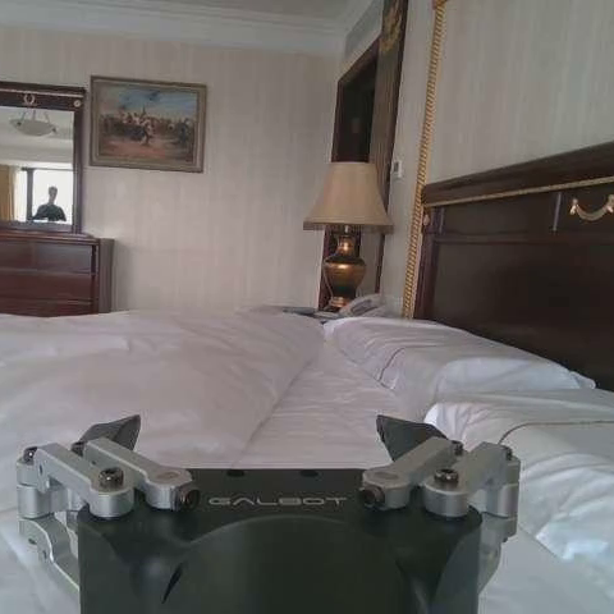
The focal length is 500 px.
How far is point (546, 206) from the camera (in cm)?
132.7
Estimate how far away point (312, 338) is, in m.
1.364
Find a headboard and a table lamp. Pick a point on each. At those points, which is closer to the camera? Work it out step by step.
Headboard: pixel (536, 256), depth ≈ 136.5 cm
Table lamp: pixel (351, 204), depth ≈ 234.0 cm
Compare the depths: 136.5 < 234.0
Closer to the camera: headboard
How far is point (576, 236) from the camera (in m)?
1.220
